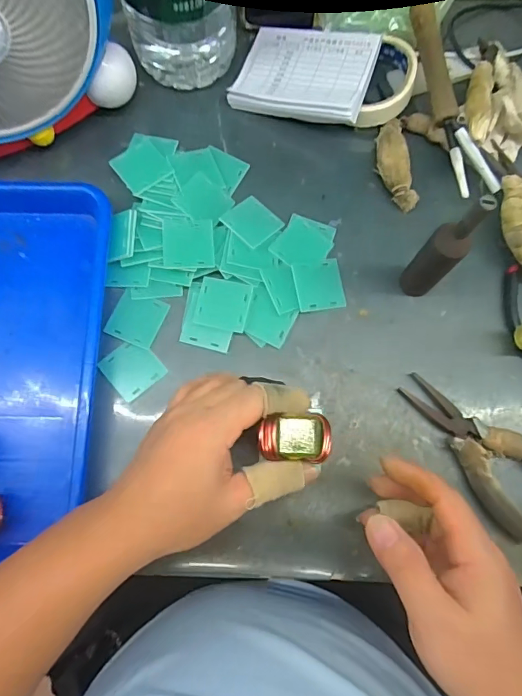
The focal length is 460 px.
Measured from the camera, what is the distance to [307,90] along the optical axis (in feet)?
1.47

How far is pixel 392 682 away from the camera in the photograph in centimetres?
29.3

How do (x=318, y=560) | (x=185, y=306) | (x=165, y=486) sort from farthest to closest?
(x=185, y=306) > (x=318, y=560) > (x=165, y=486)

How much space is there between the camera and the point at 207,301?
41.4 cm

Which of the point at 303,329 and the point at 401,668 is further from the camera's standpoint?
the point at 303,329

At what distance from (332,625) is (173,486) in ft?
0.55

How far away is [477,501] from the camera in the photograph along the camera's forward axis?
380 millimetres

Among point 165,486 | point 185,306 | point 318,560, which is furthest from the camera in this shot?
point 185,306

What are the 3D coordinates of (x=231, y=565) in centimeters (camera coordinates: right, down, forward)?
(-2.4, 17.9, 37.5)

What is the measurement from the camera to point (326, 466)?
1.285 feet

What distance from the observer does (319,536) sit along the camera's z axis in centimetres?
37.8

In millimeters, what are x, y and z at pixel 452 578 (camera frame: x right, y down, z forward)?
(116, 139, 276)

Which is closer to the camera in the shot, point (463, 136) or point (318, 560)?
point (318, 560)

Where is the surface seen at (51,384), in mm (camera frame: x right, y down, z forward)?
(-184, 32, 402)

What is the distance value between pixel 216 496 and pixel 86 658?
263 mm

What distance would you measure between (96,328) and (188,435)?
6.03 inches

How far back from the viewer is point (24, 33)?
357 mm

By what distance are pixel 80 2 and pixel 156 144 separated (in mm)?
122

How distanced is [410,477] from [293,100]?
0.37 metres

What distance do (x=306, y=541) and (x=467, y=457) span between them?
15.2cm

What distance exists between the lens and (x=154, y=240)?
0.42 metres

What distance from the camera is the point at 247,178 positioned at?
451mm

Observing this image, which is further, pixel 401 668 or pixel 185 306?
pixel 185 306
